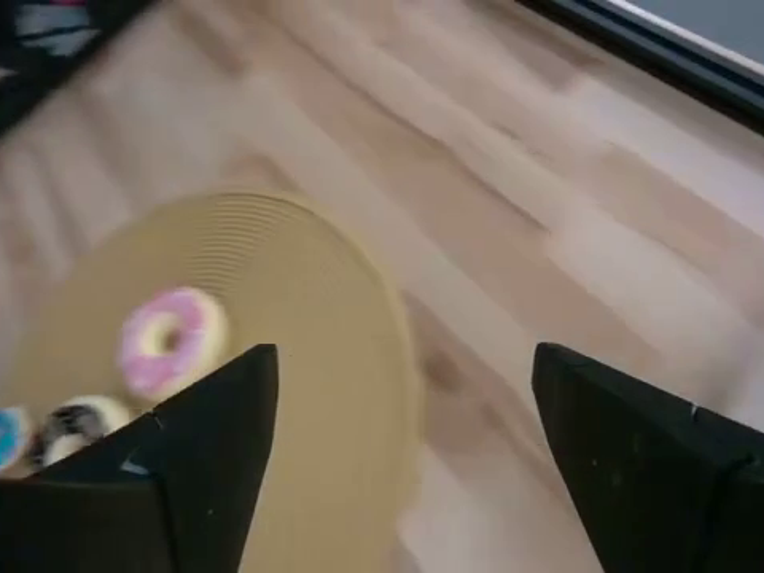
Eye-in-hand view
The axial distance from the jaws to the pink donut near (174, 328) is 238 mm.
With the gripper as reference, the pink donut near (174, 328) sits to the left.
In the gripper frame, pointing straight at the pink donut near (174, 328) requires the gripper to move down.
